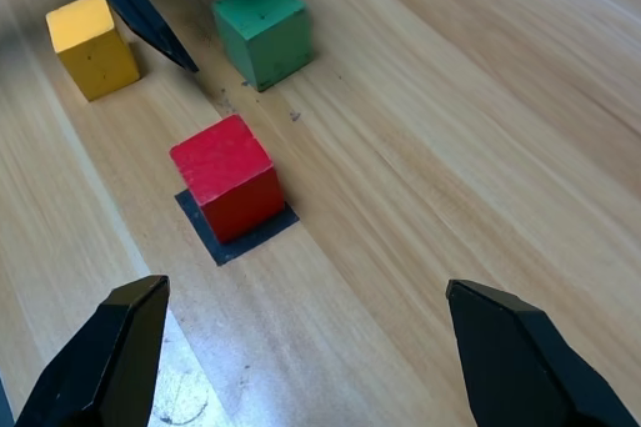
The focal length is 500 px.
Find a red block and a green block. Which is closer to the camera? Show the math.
Red block: pixel (228, 171), depth ≈ 22.3 cm
Green block: pixel (261, 18), depth ≈ 26.1 cm
Compare the depths: 22.3 < 26.1
Closer: red block
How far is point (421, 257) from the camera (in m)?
0.230
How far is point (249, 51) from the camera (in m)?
0.264
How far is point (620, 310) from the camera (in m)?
0.206
